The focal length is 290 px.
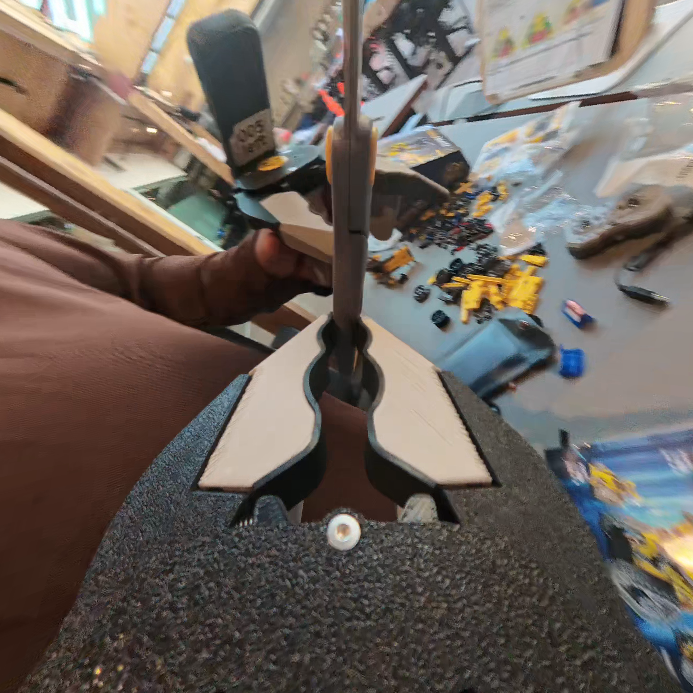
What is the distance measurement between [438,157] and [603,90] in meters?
0.300

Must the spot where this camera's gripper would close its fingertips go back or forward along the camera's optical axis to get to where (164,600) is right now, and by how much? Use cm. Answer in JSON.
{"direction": "back", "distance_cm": 10.9}

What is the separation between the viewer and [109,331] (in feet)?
0.800

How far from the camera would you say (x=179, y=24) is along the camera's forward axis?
13.609 ft

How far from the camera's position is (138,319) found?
27.6 centimetres

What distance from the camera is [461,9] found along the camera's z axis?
305.1cm

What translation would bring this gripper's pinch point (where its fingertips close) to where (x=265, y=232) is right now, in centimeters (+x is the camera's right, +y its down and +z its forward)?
(-7.1, -8.7, 10.4)

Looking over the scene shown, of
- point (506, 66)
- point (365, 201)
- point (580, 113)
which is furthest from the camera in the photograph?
point (506, 66)

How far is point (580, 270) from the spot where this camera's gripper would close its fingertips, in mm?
433

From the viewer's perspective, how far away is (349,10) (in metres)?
0.071

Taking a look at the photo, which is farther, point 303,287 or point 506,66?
point 506,66

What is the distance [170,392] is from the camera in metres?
0.226

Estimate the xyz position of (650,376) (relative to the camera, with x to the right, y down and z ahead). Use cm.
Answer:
(32.0, 3.2, 30.6)

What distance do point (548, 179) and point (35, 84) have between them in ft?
19.324

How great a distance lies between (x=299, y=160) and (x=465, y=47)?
13.989ft

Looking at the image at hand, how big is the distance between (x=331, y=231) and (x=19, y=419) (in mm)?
210

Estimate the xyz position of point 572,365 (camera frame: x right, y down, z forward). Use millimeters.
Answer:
(279, 23, 359)

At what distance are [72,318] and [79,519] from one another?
163mm

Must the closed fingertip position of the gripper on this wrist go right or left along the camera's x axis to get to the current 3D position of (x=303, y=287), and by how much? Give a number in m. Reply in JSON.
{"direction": "left", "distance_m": 0.049}

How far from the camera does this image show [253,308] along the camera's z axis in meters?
0.403

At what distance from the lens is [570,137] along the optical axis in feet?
1.687

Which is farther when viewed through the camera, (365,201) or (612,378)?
(612,378)

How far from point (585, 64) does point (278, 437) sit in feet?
2.523

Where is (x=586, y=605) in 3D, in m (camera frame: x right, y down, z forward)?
(0.038, 0.041, 0.047)

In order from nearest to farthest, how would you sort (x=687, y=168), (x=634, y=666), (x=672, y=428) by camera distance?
1. (x=634, y=666)
2. (x=672, y=428)
3. (x=687, y=168)

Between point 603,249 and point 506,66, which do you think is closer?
point 603,249

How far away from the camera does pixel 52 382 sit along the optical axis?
0.620 ft
